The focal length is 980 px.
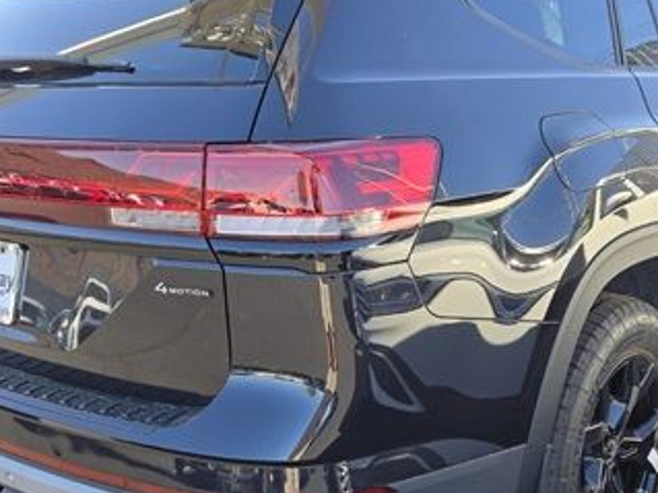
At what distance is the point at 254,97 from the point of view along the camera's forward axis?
1844 mm

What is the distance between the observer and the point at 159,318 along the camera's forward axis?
1939mm

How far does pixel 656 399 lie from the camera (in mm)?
2701

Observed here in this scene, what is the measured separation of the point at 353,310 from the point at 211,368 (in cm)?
32

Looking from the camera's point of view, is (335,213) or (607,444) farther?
(607,444)

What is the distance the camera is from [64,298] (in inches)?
82.6

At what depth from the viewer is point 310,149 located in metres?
1.79

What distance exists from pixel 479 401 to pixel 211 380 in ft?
1.81

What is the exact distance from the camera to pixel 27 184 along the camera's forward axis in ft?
6.85

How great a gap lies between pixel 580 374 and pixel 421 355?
582 millimetres

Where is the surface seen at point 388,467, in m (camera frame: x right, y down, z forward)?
(0.12, 0.42, 1.87)

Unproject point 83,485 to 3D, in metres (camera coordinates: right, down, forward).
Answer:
(-0.50, 0.49, 1.99)

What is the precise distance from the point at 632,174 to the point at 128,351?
4.20 ft

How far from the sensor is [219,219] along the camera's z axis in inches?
71.5

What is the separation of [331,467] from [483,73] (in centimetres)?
89

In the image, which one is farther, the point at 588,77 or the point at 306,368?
the point at 588,77

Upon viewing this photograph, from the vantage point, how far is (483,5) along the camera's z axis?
2.21 m

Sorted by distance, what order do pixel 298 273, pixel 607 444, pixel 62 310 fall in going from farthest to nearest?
1. pixel 607 444
2. pixel 62 310
3. pixel 298 273

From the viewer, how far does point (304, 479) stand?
179 centimetres

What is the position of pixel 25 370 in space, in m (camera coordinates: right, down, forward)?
(-0.68, 0.28, 2.22)

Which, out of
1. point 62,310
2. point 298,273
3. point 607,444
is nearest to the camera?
point 298,273

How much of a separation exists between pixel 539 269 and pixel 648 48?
1025 millimetres

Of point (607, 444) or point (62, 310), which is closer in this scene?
point (62, 310)
